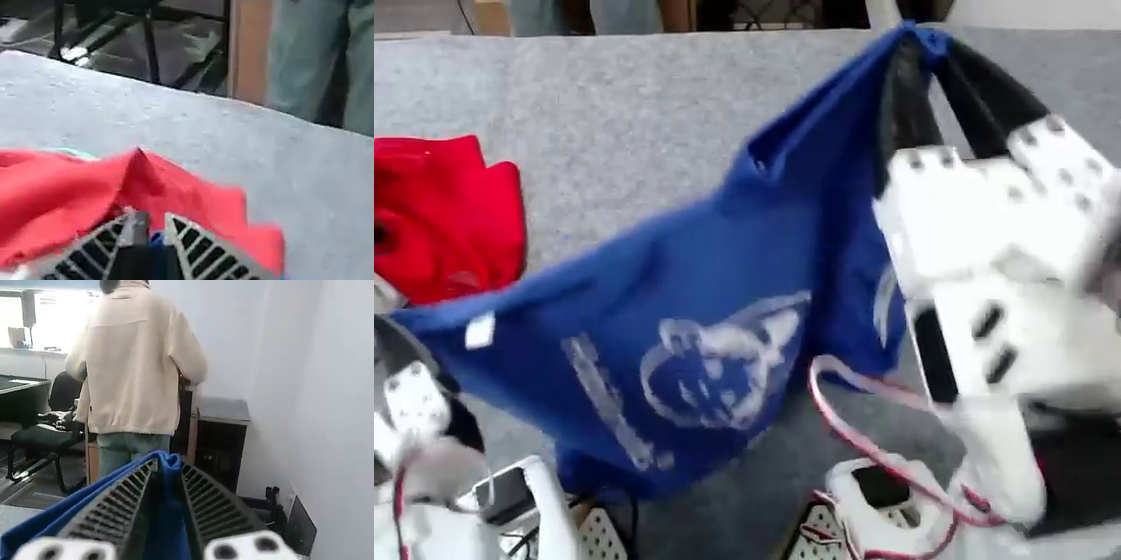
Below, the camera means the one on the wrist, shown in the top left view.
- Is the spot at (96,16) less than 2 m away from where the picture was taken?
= Nope
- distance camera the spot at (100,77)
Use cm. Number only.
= 67.8
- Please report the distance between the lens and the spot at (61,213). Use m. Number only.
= 0.372
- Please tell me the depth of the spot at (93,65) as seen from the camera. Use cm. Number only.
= 217.4
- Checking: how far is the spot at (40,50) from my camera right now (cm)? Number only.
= 234.5
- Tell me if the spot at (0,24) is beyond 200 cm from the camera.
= Yep
